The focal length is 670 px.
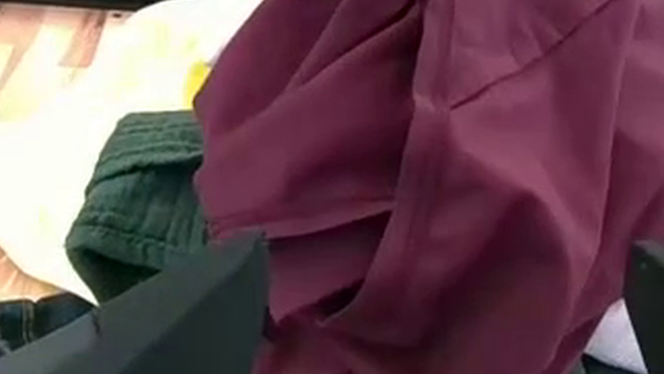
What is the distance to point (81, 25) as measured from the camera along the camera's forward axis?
529 millimetres

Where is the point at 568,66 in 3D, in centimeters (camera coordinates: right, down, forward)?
(5.9, -3.0, 16.0)

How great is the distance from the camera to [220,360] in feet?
0.29

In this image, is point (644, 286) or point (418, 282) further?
point (418, 282)

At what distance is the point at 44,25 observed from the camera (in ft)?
1.72

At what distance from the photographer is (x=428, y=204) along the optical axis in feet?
0.50

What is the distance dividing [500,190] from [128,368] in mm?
102

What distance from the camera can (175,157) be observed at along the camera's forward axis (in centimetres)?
24.2

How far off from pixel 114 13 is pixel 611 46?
0.47 meters

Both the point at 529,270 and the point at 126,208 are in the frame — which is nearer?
the point at 529,270

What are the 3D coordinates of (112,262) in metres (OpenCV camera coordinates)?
(-0.075, 0.026, 0.238)

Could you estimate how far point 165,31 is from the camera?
0.35 meters

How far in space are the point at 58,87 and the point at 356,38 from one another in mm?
366

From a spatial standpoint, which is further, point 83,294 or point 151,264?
point 83,294

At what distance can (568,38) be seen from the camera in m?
0.16

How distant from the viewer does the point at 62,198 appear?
40.2cm

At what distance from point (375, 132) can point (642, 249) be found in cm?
7.7

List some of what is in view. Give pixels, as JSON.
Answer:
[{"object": "maroon garment", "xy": [488, 126]}]
